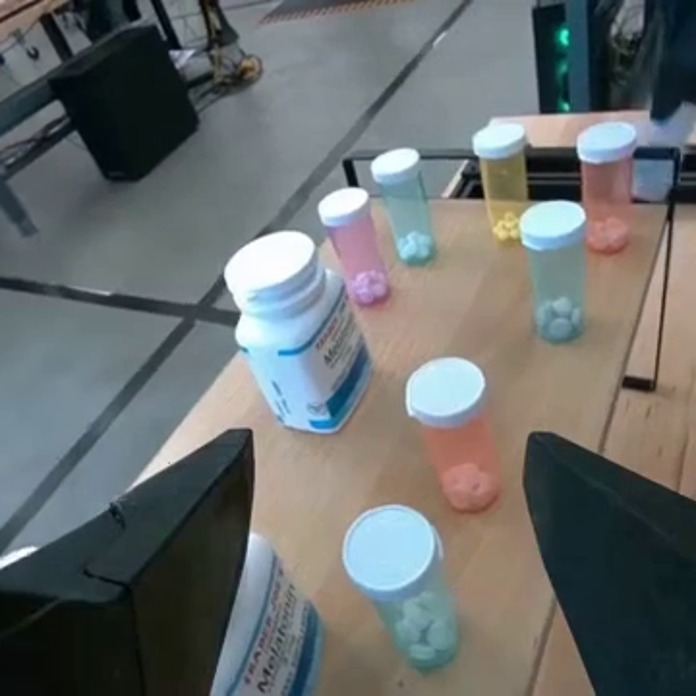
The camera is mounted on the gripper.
Question: Is the pink bottle near (608, 138) sitting left or right of the fingertips? Tell me briefly.
Answer: Right, I think.

Question: How far ahead of the fingertips is the white bottle near (298, 331), measured along the gripper's pointing direction? Tell me briefly.
Answer: Roughly 14.3cm ahead of the tips.

Question: gripper has to go right for the white bottle near (298, 331)? Return a boolean.
Answer: false

Question: Approach-axis distance from fingertips to the pink vial near (445, 387), please. Tell me briefly.
Answer: 9.5cm forward.

Question: With a tolerance of 1.4cm, is the gripper pointed at the pink vial near (445, 387)? Return a boolean.
Answer: false

Question: How far ahead along the tool axis is the pink bottle near (608, 138) from the TCP? Tell me briefly.
Answer: Something like 21.7cm.

